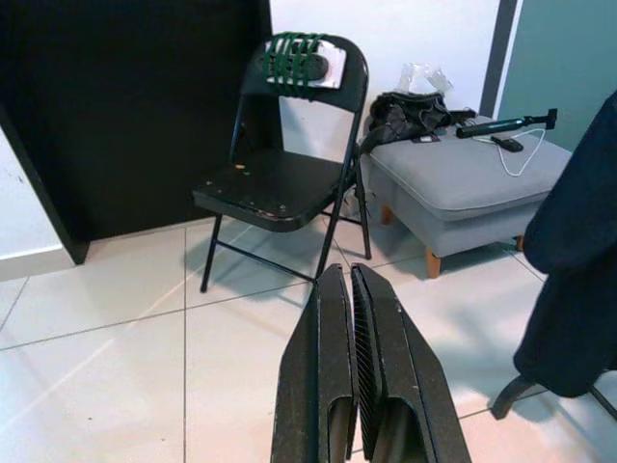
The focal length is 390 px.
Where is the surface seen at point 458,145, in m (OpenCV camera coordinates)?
(0.435, -0.234, 1.142)

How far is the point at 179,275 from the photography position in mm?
1229

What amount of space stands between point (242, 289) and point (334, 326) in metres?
1.121

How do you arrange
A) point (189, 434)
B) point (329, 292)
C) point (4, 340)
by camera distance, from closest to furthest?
point (329, 292), point (189, 434), point (4, 340)

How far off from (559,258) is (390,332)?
0.551 m

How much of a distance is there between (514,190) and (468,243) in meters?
0.175

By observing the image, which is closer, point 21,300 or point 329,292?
point 329,292

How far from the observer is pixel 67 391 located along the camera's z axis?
0.929m

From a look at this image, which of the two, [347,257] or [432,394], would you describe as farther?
[347,257]

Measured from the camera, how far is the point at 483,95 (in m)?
1.353

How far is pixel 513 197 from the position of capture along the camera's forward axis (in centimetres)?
96.5

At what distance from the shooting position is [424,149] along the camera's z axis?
1135 mm

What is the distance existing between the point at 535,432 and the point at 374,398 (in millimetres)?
946

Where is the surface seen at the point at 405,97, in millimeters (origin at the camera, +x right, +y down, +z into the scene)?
(291, -389, 1193)

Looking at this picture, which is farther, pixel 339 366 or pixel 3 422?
pixel 3 422

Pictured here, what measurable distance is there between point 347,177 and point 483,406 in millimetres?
600

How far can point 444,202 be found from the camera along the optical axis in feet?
3.101

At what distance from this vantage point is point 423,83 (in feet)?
3.914

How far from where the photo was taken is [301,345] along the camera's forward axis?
7.8 centimetres

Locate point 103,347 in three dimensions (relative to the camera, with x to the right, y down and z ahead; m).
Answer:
(-0.546, 0.324, 1.020)

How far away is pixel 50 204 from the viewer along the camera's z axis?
3.842 ft

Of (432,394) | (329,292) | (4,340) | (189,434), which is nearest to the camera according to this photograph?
(432,394)

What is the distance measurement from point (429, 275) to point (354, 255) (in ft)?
0.799
